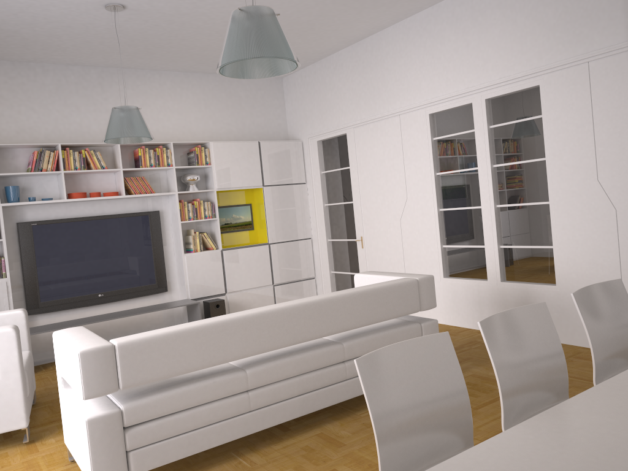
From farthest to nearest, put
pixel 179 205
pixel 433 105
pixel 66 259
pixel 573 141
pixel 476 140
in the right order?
pixel 179 205 > pixel 66 259 > pixel 433 105 > pixel 476 140 > pixel 573 141

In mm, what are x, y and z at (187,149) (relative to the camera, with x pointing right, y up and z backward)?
(-1734, 1015, -7445)

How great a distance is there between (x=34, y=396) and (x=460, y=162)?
4.63 meters

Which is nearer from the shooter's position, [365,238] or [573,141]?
[573,141]

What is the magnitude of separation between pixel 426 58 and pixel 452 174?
4.32 feet

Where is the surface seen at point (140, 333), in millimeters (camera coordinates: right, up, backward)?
(-970, -615, -3045)

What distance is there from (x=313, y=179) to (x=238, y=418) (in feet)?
16.6

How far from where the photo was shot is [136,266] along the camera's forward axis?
6932mm

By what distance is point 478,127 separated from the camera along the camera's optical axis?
552 cm

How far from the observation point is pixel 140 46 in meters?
6.26

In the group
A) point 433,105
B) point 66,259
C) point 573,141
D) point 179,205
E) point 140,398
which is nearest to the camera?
point 140,398

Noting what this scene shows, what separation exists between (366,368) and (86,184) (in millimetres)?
5734

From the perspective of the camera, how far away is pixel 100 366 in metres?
2.83

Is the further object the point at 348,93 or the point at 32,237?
the point at 348,93

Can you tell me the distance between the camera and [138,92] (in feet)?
23.5

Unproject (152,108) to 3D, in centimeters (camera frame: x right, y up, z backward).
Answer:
(-216, 155, -728)

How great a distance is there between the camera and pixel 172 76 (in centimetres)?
745

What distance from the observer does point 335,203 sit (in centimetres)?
769

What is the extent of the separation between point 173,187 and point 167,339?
14.3 feet

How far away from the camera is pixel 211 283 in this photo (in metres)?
7.27

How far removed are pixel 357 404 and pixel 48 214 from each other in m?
4.49

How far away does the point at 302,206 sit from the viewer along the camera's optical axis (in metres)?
8.12

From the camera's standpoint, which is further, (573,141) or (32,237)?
(32,237)
